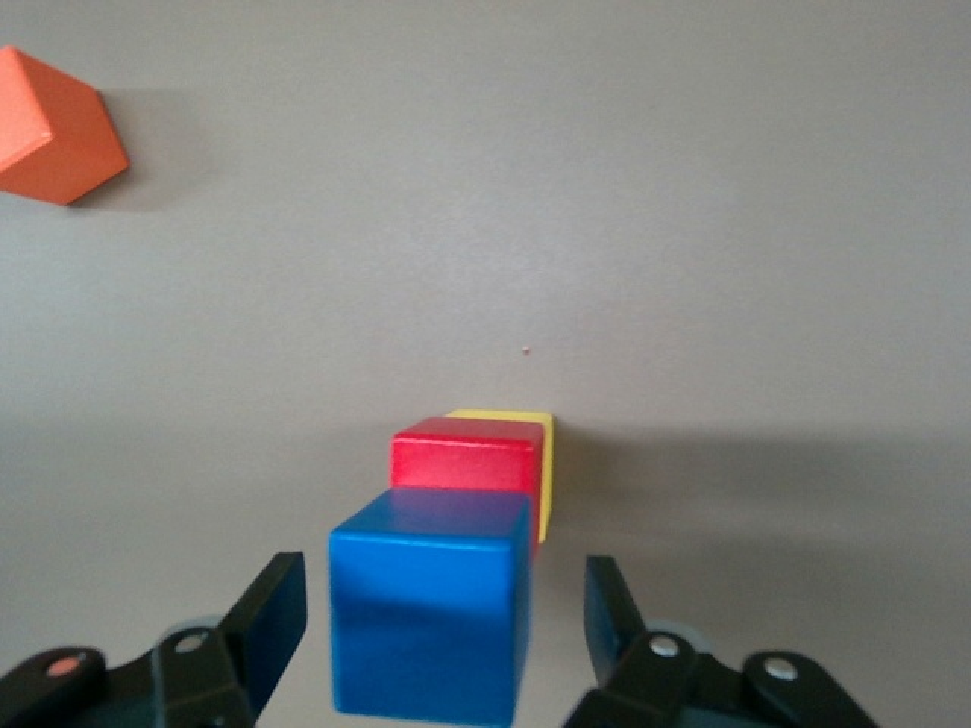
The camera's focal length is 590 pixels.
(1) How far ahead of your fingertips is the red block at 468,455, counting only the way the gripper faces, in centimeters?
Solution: 3.4 centimeters
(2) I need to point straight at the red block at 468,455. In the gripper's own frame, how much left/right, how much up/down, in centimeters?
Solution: right 0.4 centimeters, up 2.7 centimeters
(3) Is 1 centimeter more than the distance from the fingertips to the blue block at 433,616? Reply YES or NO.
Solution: NO
